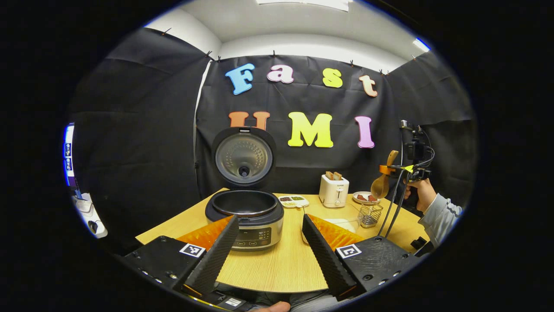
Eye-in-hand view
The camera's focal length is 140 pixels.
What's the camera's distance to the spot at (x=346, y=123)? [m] 0.95
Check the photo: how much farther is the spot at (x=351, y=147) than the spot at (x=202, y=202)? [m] 0.32
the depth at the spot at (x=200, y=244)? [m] 0.07
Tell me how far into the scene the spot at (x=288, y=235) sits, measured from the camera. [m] 0.40
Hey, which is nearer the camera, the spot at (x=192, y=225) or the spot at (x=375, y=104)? spot at (x=192, y=225)
